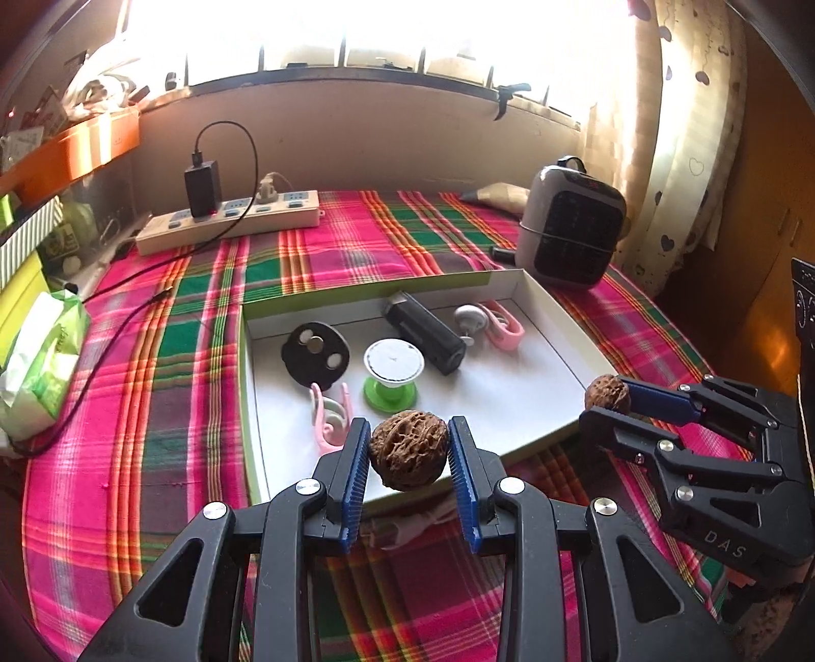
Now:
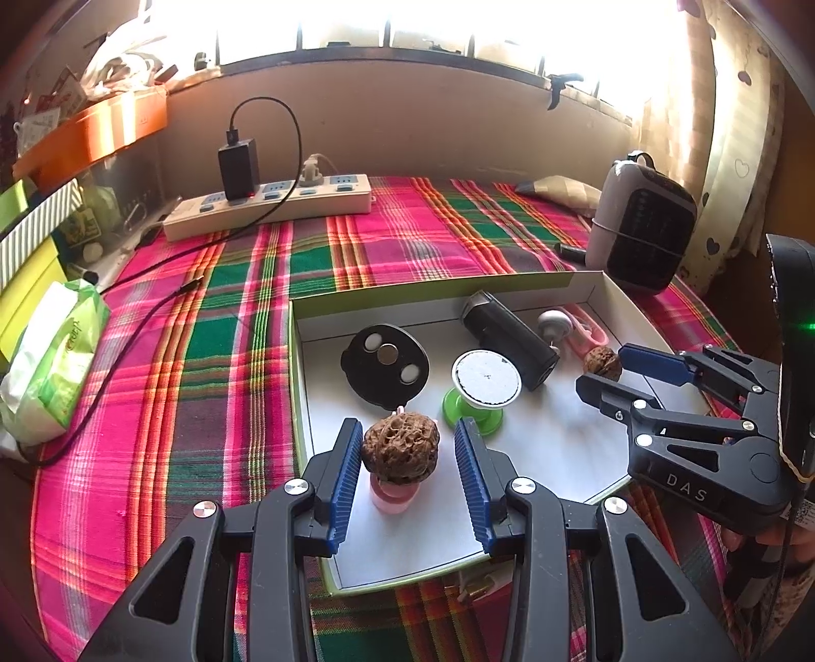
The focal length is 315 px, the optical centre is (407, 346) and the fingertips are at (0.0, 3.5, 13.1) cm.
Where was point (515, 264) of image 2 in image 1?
[445, 267]
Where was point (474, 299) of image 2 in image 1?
[394, 299]
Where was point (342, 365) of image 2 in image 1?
[282, 356]
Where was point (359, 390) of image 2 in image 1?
[295, 375]
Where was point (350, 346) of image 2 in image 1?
[288, 340]
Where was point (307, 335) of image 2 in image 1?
[257, 334]
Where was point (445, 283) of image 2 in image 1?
[369, 286]
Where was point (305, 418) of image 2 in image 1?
[251, 400]
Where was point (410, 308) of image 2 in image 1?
[341, 308]
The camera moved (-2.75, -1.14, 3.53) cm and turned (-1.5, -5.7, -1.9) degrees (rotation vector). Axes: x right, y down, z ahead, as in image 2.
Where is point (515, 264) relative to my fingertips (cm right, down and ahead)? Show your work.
Match in image 1: (445, 267)
Lens distortion: too large to triangulate
Depth: about 27.5 cm
Right of the camera: about 10.1 cm
Down from the camera: about -7.7 cm
Offset = (right, down, depth) - fingertips = (10.1, -7.7, 27.5) - (0.0, 3.5, 13.1) = (10.1, -11.2, 14.4) cm
Is that point where the fingertips would close? no
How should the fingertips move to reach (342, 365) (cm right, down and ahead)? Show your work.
Match in image 1: (282, 356)
Lens distortion: too large to triangulate
Depth: about 16.7 cm
Right of the camera = (x - centre x) * depth / focal length = (342 - 407) * 16.7 / 315 = -3.4 cm
Down from the camera = (y - centre y) * depth / focal length = (365 - 346) * 16.7 / 315 = 1.0 cm
Offset = (right, down, depth) - fingertips = (-3.4, 1.0, 16.7) - (0.0, 3.5, 13.1) = (-3.4, -2.5, 3.6) cm
Is that point where the fingertips would close? no
